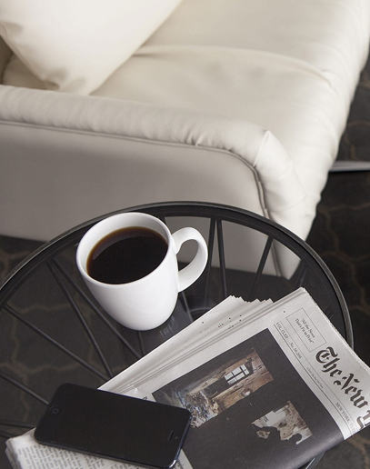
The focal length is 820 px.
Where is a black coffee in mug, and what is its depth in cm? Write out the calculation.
Pixel: (126, 255)
Edges: (87, 269), (165, 241)
Span in the image = √((165 - 87)² + (269 - 241)²) = 83 px
True span ≈ 7.3 cm
Distance from the camera = focal length · true span / span in the image = 820 · 7.3 / 83 = 72.1 cm
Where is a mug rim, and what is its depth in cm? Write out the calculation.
Pixel: (110, 232)
Edges: (76, 264), (167, 227)
Span in the image = √((167 - 76)² + (264 - 227)²) = 98 px
True span ≈ 8.5 cm
Distance from the camera = focal length · true span / span in the image = 820 · 8.5 / 98 = 71.1 cm
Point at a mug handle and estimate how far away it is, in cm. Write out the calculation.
Pixel: (195, 262)
Edges: (189, 285), (190, 227)
Span in the image = √((190 - 189)² + (285 - 227)²) = 58 px
True span ≈ 5.3 cm
Distance from the camera = focal length · true span / span in the image = 820 · 5.3 / 58 = 74.9 cm
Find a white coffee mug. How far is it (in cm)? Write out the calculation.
Pixel: (151, 286)
Edges: (85, 281), (205, 264)
Span in the image = √((205 - 85)² + (281 - 264)²) = 121 px
True span ≈ 10.8 cm
Distance from the camera = focal length · true span / span in the image = 820 · 10.8 / 121 = 73.2 cm
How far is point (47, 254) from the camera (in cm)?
84.3
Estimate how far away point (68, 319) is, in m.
0.808
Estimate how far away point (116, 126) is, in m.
0.864
